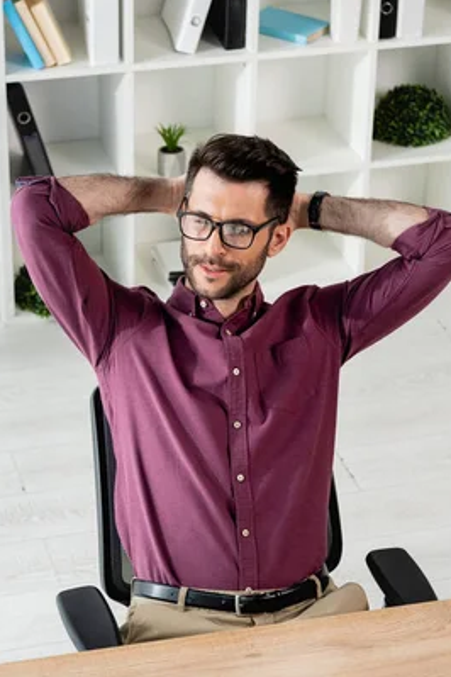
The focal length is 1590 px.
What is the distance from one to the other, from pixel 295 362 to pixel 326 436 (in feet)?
0.46

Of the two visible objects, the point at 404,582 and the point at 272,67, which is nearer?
the point at 404,582

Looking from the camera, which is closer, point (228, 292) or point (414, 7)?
point (228, 292)

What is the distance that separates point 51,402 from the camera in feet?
14.3

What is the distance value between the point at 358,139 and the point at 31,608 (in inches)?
76.5

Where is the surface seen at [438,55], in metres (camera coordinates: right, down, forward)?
(0.68, -0.91, 5.11)

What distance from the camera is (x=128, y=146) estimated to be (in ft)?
15.1

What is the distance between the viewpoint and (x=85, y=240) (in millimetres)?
5063

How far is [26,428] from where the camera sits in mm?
4246

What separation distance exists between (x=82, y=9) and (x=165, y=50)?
0.89 feet

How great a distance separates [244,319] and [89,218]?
0.33 metres

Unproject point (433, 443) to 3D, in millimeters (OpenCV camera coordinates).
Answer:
(557, 282, 4257)

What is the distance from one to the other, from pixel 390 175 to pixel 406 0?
73 cm

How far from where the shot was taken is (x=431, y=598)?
8.36 ft

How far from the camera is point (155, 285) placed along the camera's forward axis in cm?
488

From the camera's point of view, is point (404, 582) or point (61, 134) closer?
point (404, 582)

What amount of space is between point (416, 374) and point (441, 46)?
45.2 inches

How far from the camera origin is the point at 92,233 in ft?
16.6

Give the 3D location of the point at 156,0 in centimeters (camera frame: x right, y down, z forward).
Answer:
(-21, -101, 477)

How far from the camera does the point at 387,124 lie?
16.4 feet

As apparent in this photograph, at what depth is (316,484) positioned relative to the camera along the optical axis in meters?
2.71
